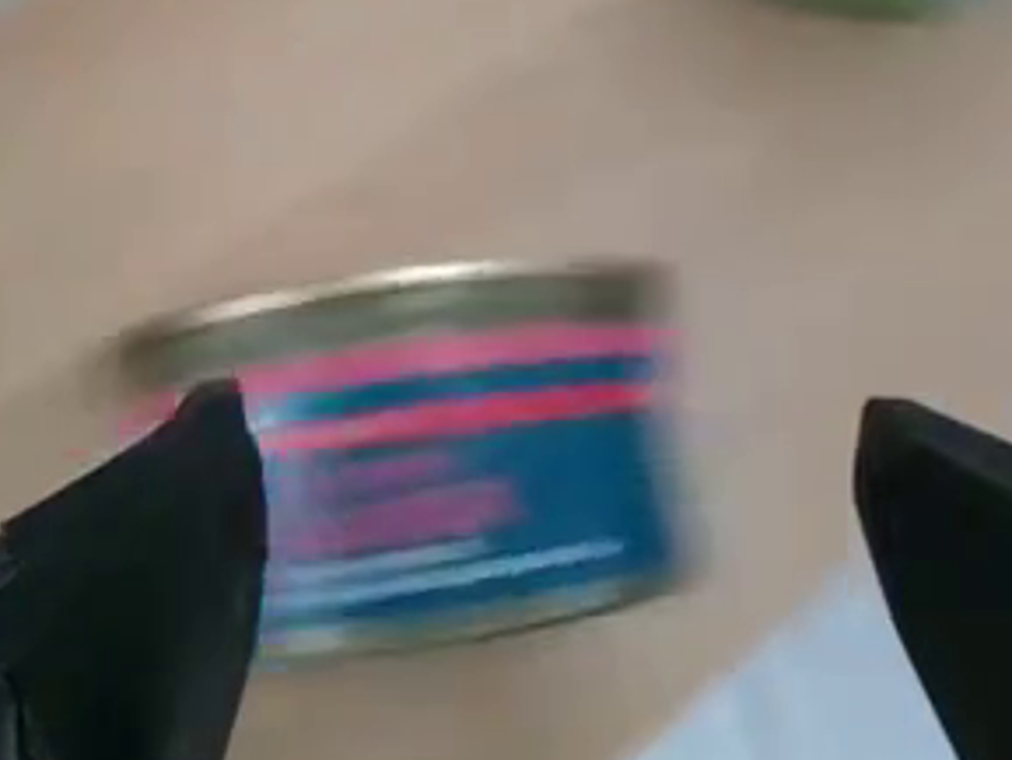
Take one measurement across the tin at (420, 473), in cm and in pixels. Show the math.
True span ≈ 5.5 cm
Endpoints: (387, 276), (449, 638)
Span in pixels = sqrt((449 - 387)^2 + (638 - 276)^2) = 367 px
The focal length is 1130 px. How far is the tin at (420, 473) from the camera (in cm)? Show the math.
Depth = focal length * true span / span in pixels = 1130 * 5.5 / 367 = 16.9 cm
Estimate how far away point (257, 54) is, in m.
0.241
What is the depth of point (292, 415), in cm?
17.0
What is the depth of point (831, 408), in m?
0.221
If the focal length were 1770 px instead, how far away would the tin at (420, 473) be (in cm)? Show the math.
Depth = focal length * true span / span in pixels = 1770 * 5.5 / 367 = 26.5 cm
